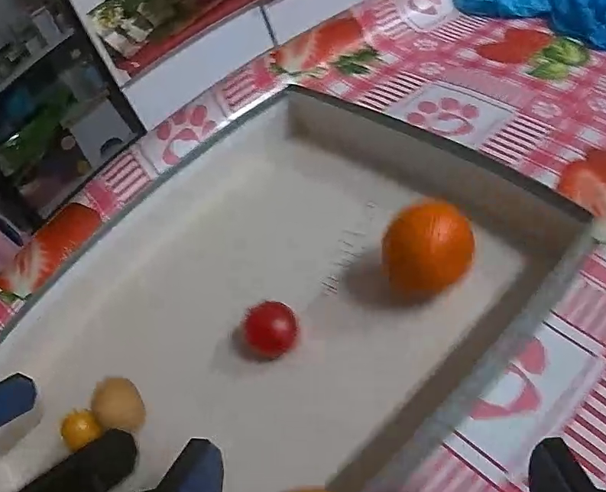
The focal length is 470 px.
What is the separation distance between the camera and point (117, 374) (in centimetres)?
22.7

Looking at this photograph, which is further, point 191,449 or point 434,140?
point 434,140

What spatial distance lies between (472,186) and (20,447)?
11.15 inches

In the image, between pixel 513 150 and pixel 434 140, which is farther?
pixel 513 150

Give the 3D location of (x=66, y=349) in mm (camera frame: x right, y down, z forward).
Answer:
(-144, 56, 253)

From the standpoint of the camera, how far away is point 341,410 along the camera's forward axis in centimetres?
17.6

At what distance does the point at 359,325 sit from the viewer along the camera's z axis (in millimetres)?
199

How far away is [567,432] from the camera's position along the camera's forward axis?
14.4 cm

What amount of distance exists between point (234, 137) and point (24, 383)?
185 millimetres

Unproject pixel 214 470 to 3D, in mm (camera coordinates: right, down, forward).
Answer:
(-24, 55, 108)

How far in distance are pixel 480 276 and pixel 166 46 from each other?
1.461 metres

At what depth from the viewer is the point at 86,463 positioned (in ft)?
0.417

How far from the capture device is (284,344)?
0.190 meters

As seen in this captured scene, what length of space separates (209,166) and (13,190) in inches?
52.04

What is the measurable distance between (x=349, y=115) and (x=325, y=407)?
0.162 meters

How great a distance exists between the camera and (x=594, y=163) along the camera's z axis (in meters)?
0.225

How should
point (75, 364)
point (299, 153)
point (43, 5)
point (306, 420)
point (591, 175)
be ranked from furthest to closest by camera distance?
point (43, 5)
point (299, 153)
point (75, 364)
point (591, 175)
point (306, 420)

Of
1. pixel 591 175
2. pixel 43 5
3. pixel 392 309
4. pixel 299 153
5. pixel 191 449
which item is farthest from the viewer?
pixel 43 5

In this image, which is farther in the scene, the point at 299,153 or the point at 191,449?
the point at 299,153

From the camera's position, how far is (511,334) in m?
0.143

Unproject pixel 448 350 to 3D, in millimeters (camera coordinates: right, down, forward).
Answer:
(58, 41, 179)

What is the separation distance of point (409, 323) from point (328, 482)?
0.074 m

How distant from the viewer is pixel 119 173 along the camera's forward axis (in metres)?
0.295
